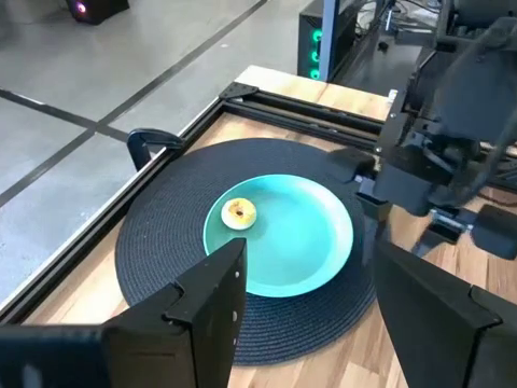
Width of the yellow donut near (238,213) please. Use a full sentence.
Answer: To fit around the yellow donut near (238,213), the fingers should spread 50 mm.
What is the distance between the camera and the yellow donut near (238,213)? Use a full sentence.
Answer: Along the camera's viewing axis, the yellow donut near (238,213) is 507 mm out.
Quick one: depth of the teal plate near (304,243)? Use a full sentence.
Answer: The teal plate near (304,243) has a depth from the camera of 489 mm.
